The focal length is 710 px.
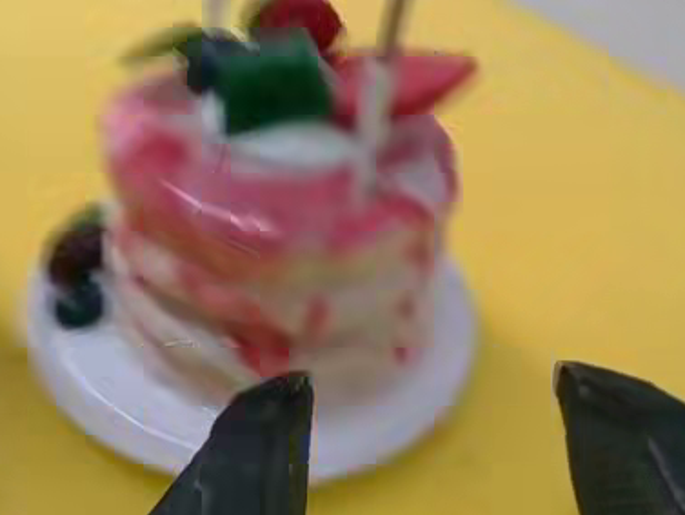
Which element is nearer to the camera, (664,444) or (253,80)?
(664,444)

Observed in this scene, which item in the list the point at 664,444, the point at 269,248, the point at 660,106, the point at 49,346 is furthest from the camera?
the point at 660,106

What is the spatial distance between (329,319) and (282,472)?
0.275 ft

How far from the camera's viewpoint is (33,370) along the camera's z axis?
0.624 feet

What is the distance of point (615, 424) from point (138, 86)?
134mm

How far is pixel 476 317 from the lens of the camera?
22.5 cm

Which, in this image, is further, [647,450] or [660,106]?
[660,106]

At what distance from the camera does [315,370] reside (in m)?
0.16

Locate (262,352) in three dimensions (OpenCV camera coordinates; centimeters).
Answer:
(-1.8, 2.1, 15.9)

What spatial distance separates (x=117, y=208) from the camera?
0.17 meters

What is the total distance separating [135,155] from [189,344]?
0.04 m

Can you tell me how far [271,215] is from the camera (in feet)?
0.47

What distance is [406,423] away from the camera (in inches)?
6.88

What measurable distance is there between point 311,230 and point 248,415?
0.07 metres

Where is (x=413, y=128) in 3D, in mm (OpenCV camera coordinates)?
(16, -29, 162)

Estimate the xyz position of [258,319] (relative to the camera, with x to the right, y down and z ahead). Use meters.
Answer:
(-0.018, 0.013, 0.153)

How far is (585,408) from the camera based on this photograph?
0.09 metres

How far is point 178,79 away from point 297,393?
0.332ft

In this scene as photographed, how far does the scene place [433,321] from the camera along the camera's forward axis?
197mm

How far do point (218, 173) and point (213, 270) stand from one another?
0.02 m

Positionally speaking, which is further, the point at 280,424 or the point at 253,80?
the point at 253,80

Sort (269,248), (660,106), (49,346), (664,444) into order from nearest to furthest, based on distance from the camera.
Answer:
(664,444) < (269,248) < (49,346) < (660,106)

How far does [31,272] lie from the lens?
21.6cm
